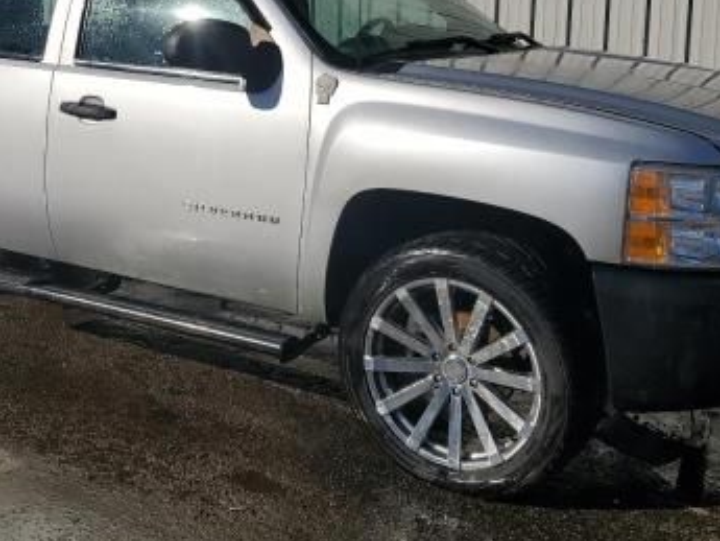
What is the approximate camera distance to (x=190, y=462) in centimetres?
409

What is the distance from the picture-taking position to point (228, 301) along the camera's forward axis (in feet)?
15.2

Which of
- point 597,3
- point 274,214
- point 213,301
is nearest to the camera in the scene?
point 274,214

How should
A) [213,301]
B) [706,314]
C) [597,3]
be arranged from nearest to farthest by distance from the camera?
1. [706,314]
2. [213,301]
3. [597,3]

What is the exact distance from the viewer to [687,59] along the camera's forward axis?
344 inches

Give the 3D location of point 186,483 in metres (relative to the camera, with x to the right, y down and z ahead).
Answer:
(-0.58, 0.71, 3.91)

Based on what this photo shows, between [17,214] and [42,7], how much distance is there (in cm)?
89

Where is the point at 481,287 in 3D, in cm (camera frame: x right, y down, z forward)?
(38, 5, 372)

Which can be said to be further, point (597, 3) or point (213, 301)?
point (597, 3)

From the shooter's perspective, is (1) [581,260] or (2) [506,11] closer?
(1) [581,260]

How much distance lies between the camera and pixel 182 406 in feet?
15.2

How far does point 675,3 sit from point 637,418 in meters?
4.89

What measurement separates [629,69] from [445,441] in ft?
4.94

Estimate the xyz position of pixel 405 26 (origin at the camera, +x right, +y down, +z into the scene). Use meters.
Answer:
(0.18, -0.97, 4.60)

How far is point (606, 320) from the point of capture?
354 cm

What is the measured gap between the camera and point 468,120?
3.71m

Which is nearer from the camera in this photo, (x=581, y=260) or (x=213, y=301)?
(x=581, y=260)

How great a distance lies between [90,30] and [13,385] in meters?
1.49

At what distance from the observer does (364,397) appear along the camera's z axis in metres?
4.00

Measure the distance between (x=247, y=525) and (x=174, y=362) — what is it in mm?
1644

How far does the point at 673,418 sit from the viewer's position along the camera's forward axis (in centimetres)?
474

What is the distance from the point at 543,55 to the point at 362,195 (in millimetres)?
1123

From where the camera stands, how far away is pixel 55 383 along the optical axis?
190 inches
